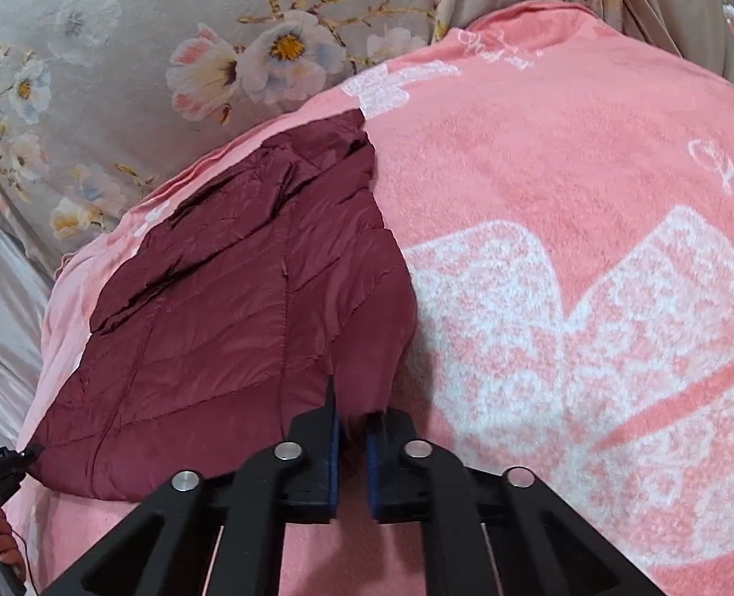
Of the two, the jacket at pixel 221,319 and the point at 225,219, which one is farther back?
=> the point at 225,219
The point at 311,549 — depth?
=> roughly 0.105 meters
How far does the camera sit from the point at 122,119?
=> roughly 0.490 meters
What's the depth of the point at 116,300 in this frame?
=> roughly 0.373 meters
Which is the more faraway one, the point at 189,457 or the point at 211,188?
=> the point at 211,188
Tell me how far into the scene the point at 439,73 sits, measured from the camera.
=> roughly 0.447 meters
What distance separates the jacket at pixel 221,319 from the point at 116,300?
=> roughly 0.299 meters
